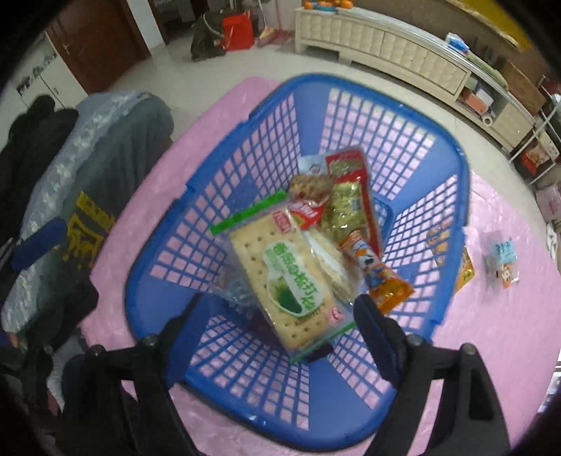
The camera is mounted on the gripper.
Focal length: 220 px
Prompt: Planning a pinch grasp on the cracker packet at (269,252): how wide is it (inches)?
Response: 2.2

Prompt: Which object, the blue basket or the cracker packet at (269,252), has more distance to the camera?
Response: cracker packet

